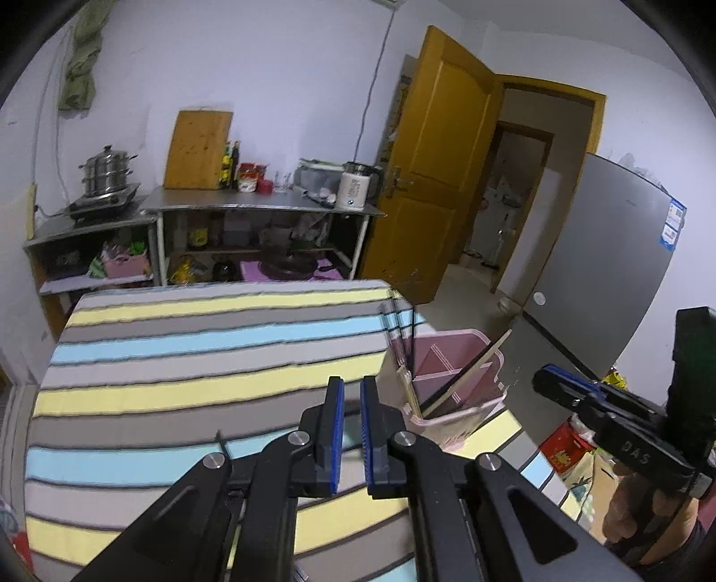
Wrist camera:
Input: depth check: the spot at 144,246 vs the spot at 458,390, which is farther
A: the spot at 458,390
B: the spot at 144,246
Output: B
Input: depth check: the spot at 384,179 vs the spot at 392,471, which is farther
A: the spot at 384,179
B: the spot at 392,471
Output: A
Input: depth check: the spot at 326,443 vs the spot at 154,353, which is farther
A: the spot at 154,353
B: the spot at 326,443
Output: A
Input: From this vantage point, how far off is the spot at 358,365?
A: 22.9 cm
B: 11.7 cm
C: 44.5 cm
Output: C
